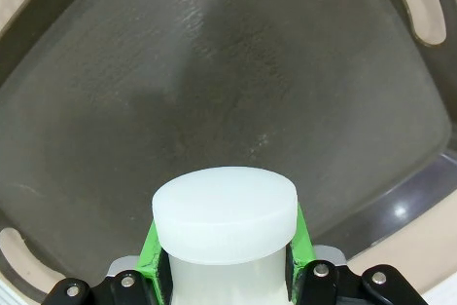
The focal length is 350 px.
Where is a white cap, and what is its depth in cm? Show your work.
Location: (226, 215)
Endpoints: (154, 215), (296, 215)
Size in the image = 296 - 154 = 142 px
Physical size ≈ 4.8 cm
Distance from the camera = focal length × physical size / size in the image = 350 × 4.8 / 142 = 11.8 cm
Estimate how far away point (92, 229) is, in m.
0.28
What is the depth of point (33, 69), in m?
0.23
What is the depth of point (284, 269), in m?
0.12
